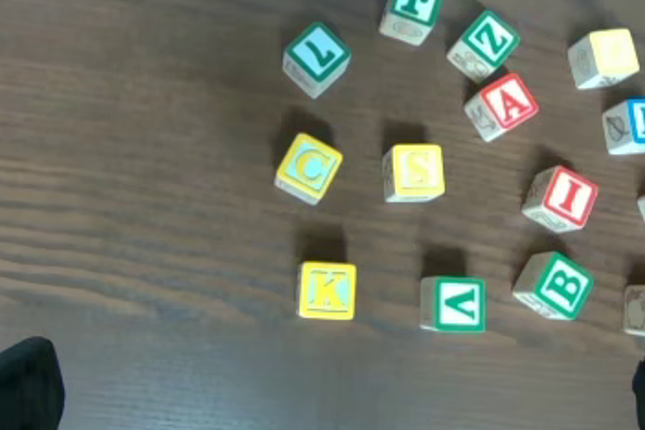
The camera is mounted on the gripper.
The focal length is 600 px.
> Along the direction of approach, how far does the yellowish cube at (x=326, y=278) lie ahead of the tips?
7.8 inches
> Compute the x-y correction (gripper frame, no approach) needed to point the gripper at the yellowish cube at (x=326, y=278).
0.4 inches left and 5.2 inches down
